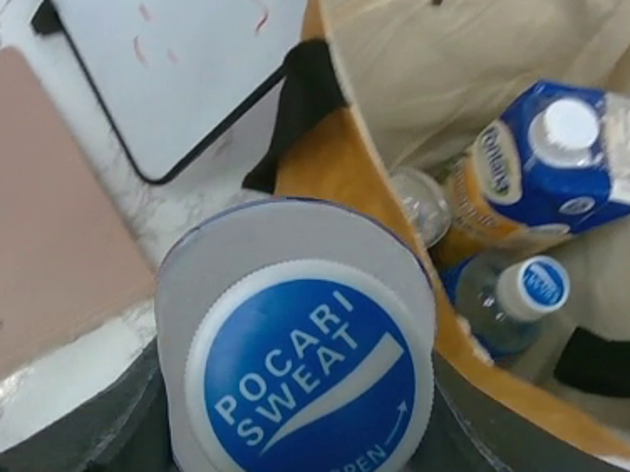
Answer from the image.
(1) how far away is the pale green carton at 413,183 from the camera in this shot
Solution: pale green carton not visible
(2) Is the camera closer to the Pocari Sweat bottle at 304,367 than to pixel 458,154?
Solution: yes
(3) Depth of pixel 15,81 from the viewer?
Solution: 20.3 inches
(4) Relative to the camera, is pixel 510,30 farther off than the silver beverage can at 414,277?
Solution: silver beverage can not found
